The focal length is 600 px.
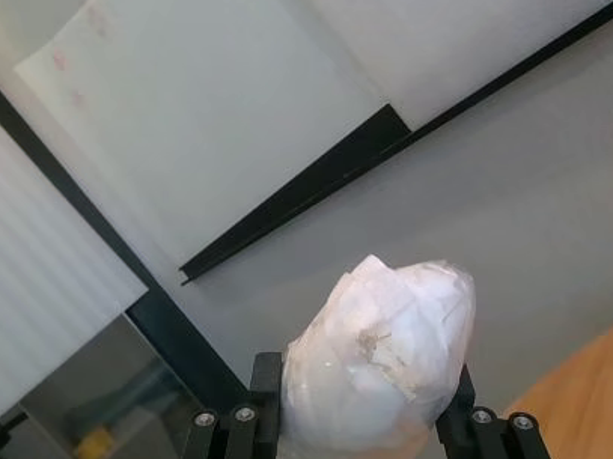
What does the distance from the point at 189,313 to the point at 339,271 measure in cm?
128.2

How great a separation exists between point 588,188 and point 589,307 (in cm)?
18.3

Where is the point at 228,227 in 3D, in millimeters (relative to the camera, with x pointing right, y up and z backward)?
(-182, 4, -1395)

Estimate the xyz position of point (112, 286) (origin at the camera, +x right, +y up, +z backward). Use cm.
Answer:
(-71.7, -21.1, -221.2)

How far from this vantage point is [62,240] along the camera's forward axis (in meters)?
2.168

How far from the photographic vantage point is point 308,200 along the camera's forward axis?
100.9cm

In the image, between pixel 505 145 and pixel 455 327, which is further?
pixel 505 145

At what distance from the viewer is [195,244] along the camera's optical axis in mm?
1661

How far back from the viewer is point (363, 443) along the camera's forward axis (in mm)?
149

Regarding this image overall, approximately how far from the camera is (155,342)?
92.47 inches

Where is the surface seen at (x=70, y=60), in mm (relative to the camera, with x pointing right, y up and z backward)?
(-584, 417, -1466)

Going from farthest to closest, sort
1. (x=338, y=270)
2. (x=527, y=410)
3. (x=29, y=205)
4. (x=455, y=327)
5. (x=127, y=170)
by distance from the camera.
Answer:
(x=29, y=205) → (x=127, y=170) → (x=338, y=270) → (x=527, y=410) → (x=455, y=327)

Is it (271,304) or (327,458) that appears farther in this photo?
(271,304)

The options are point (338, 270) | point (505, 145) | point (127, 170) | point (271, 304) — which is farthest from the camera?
point (127, 170)

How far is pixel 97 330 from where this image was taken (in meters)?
2.113

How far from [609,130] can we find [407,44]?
0.714 feet

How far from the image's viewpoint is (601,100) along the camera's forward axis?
526 millimetres

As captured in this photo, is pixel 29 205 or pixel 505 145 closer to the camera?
pixel 505 145

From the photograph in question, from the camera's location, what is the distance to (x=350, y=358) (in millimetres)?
146

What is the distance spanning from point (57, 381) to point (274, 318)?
4.054ft

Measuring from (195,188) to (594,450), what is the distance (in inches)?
43.11

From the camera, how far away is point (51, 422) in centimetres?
231.5

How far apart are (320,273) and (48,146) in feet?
4.874
